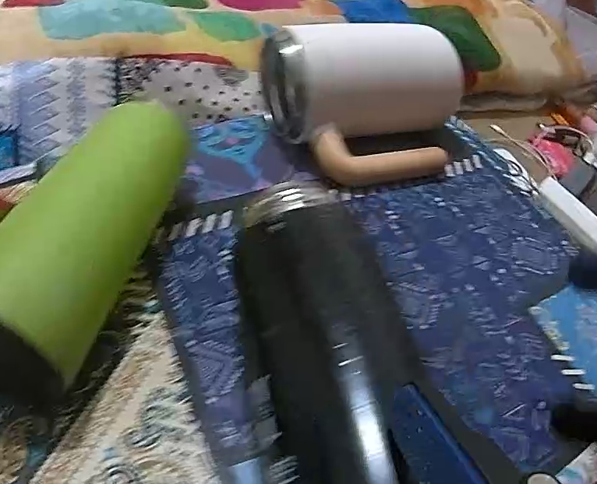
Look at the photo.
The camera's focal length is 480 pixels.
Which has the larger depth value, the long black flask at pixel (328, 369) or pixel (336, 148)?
Farther: pixel (336, 148)
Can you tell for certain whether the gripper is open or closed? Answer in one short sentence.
No, the gripper isn't shown clearly enough to be certain.
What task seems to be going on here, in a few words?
Possibly handling or sorting drinkware
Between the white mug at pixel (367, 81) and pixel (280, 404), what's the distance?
About 8.8 inches, straight-line.
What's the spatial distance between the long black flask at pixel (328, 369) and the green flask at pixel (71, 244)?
Best guess: 4.3 inches.
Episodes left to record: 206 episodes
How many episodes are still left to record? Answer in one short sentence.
There are 206 episodes left to record.
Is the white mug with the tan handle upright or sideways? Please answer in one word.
Sideways
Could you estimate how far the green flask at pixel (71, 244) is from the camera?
Its depth is about 6.8 inches.
